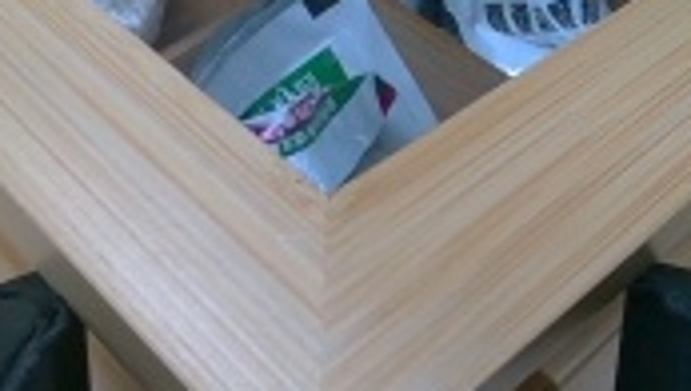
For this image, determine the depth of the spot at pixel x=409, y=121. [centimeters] 13.8
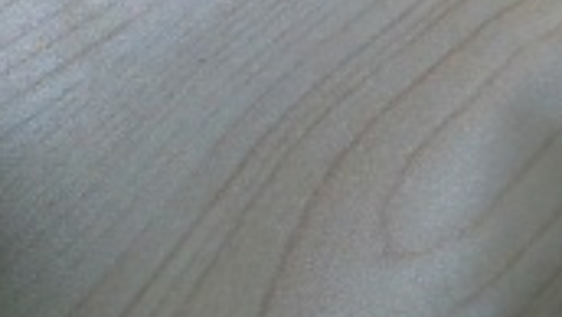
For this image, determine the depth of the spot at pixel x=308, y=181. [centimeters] 9.8
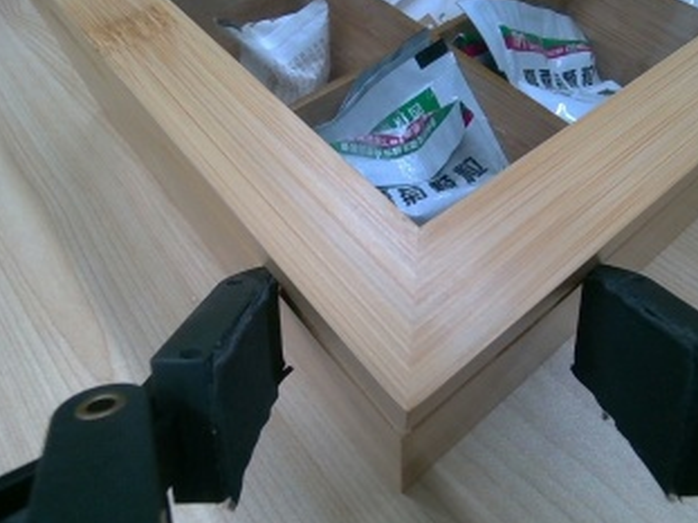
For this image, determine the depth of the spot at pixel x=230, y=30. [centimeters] 17.5
